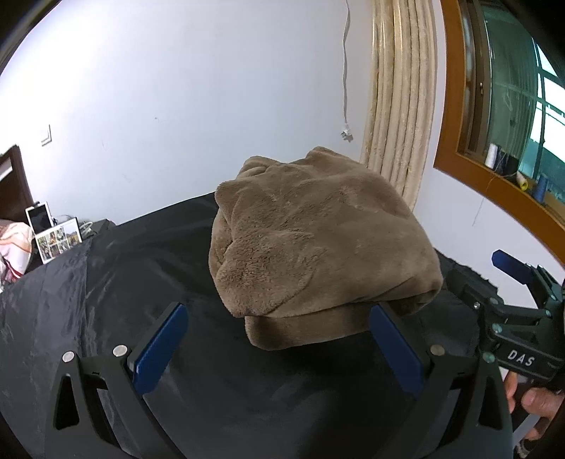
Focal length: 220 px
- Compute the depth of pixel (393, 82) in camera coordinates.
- 74.5 cm
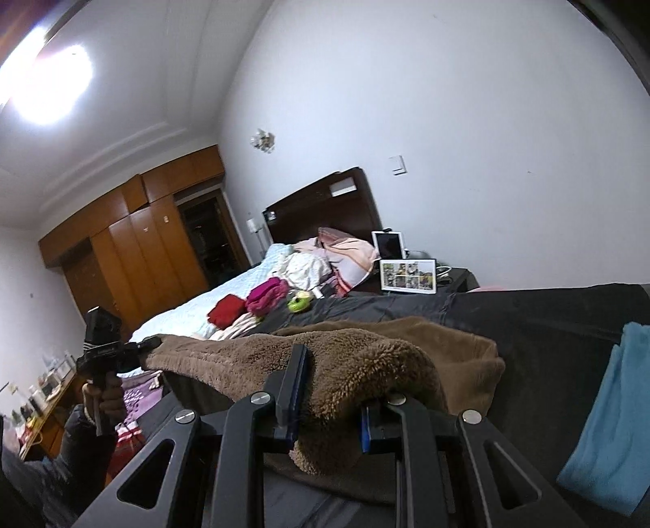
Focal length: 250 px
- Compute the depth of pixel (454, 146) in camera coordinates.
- 82.2 cm
